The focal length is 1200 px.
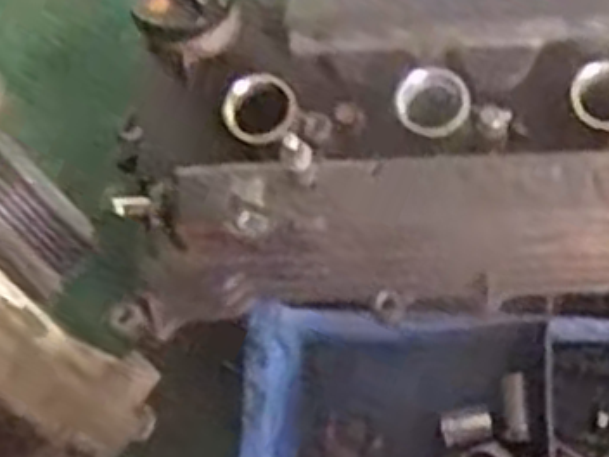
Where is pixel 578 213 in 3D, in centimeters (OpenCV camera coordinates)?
(12.8, -0.7, 55.3)

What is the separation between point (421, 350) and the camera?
0.677 meters

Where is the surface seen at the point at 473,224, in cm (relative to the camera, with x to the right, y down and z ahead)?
(8.1, -0.2, 57.3)

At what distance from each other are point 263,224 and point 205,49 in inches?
4.24

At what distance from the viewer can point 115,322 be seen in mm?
642

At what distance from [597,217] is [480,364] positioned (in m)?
0.151

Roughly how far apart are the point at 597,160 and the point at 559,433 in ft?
0.623

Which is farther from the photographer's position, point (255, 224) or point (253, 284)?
point (253, 284)

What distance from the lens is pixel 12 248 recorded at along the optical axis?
538 mm

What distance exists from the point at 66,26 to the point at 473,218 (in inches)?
15.13

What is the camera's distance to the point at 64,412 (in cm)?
42.8

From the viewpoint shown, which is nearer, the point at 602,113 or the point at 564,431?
the point at 602,113

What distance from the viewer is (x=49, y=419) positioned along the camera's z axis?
41.8 centimetres

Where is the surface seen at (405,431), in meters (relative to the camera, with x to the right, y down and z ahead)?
(0.058, 0.115, 0.683)

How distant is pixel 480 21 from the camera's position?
60.7cm

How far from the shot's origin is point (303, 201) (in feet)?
1.874

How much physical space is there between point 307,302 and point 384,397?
87 millimetres

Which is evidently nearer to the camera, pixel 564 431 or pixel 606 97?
pixel 606 97

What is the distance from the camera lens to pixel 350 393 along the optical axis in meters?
0.682

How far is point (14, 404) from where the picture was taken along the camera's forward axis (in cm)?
39.7

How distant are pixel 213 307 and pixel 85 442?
7.62 inches
